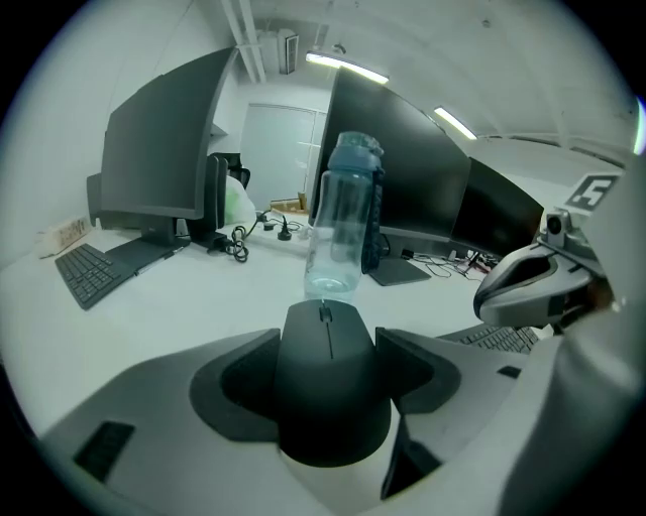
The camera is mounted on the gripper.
How far is the spot at pixel (382, 302) from where the picture was taken, in inches? No need to be exact.
11 in
Depth estimate for the spot at pixel (280, 134), please. Measure in inches. No need to be exact.
82 in
Based on this photo, what's the distance between the computer mouse near (330, 388) and the spot at pixel (280, 134), in inches? No need to be exact.
120 in
The spot at pixel (375, 225) is how far from the camera, in inches? No need to be exact.
7 in
How far off is the spot at pixel (338, 368) from whoever took this picture, in inches? No need to be exact.
3 in
